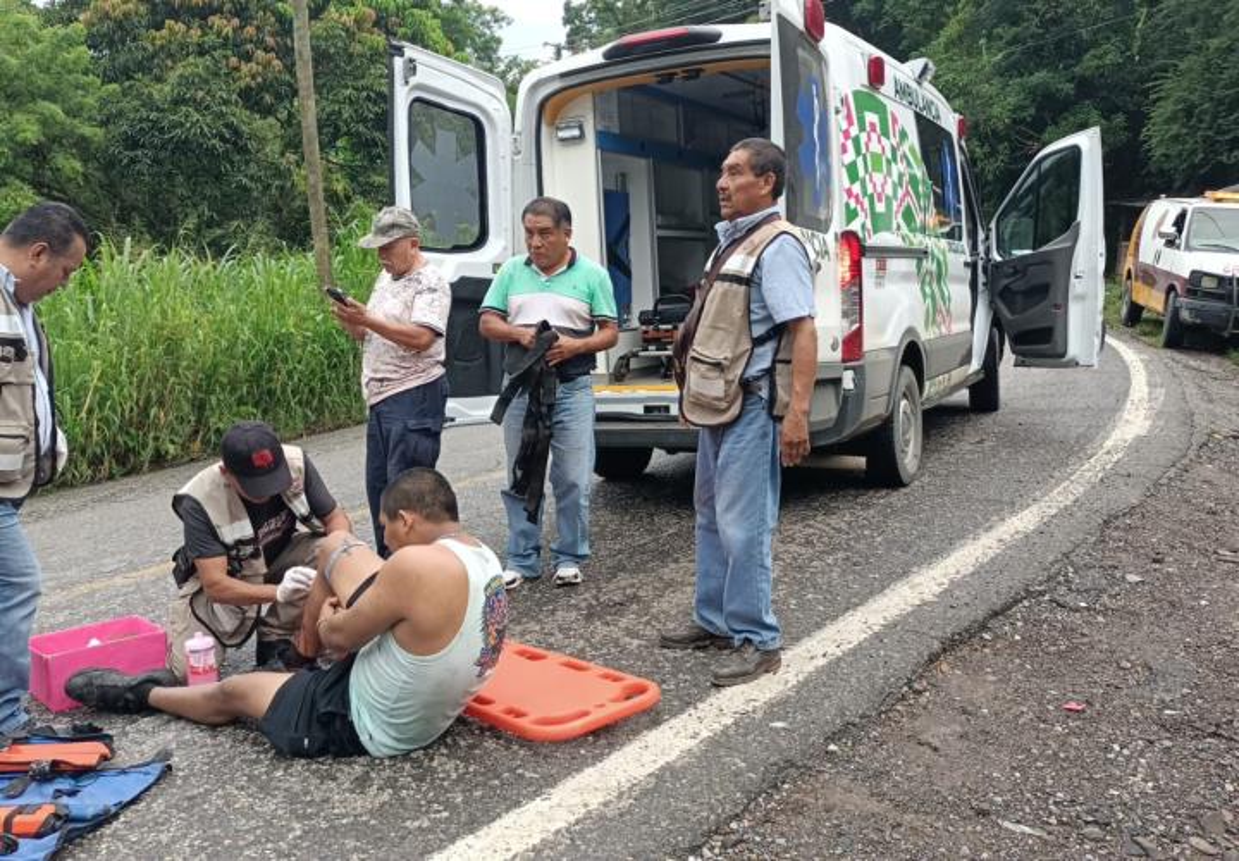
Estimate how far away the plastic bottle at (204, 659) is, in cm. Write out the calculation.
Opposite edges: (200, 631), (204, 684)
Actual span ≈ 18.0 cm
Apparent span = √((204 - 200)² + (684 - 631)²) = 53 px
Focal length ≈ 1090 px
Depth = focal length · actual span / apparent span = 1090 · 18.0 / 53 = 370.2 cm
